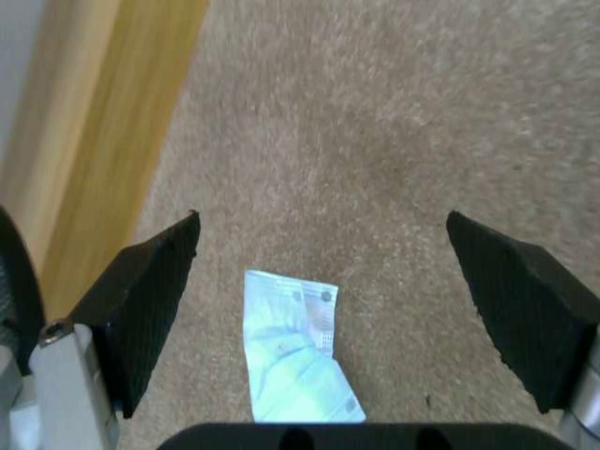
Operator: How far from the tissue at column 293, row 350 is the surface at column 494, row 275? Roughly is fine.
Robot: 16 cm
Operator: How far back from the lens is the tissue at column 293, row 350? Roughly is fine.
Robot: 23 cm
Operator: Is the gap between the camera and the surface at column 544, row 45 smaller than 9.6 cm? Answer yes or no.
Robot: no
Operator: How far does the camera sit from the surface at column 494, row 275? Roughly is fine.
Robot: 10 cm
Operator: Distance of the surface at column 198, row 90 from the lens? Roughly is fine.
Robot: 39 cm
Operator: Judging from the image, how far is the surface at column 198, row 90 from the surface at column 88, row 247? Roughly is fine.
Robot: 22 cm
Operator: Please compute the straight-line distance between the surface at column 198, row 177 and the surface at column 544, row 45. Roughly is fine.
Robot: 32 cm
